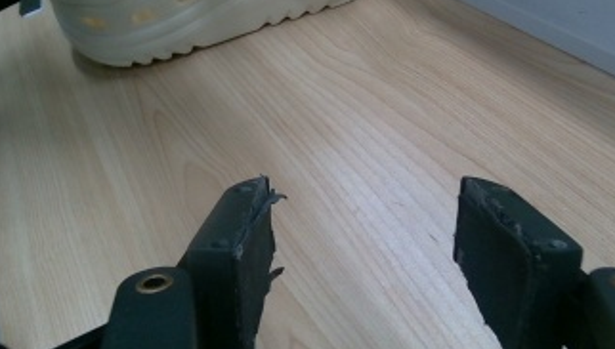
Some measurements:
Q1. how far away is point column 428, row 143 from the camera in this shot
A. 22 cm B. 15 cm C. 50 cm D. 33 cm
A1. A

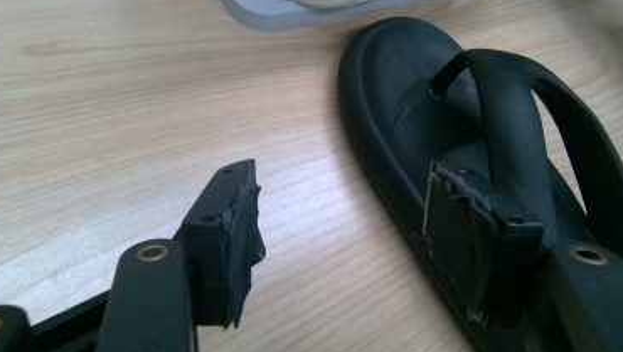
Q2. how far away is point column 418, row 329 from the camera in this shot
A. 10 cm B. 6 cm C. 30 cm D. 17 cm
A2. D

